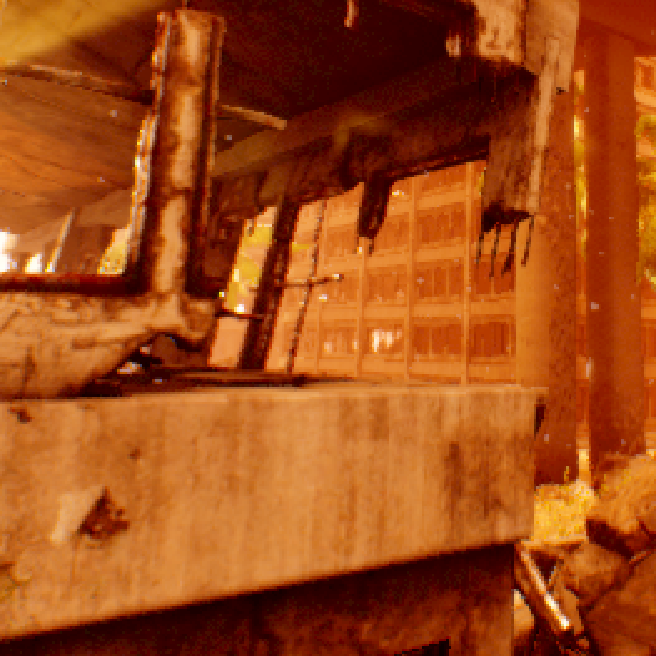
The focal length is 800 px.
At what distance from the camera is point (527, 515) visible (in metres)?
4.00

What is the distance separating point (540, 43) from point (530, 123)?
56cm

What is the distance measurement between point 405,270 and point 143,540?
4377 centimetres

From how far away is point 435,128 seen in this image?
5.56m

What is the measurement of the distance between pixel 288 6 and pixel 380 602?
141 inches

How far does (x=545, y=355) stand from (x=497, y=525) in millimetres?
18233

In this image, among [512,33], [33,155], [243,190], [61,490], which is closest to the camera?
[61,490]

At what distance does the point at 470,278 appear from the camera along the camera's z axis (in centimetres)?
4110

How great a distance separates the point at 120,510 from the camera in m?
3.09

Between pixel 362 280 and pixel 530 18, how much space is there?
45102 mm

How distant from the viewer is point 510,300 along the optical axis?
1511 inches

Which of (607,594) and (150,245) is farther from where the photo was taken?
(607,594)

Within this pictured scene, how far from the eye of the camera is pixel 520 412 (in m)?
3.98

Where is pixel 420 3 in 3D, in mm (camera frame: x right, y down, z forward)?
(450, -1649, 3862)

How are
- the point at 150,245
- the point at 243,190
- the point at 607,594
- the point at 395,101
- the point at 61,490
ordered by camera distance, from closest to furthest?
the point at 61,490
the point at 150,245
the point at 395,101
the point at 607,594
the point at 243,190

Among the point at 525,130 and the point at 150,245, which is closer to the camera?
the point at 150,245

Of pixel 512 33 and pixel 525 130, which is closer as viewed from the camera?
pixel 512 33

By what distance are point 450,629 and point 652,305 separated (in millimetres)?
40940

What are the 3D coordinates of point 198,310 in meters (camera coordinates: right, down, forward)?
(-0.47, -0.10, 3.30)

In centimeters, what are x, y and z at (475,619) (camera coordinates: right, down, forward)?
(72, 130, 400)

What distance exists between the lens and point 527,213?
4.64 meters

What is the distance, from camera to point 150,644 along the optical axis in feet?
10.8

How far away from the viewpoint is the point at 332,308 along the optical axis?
53.2 meters
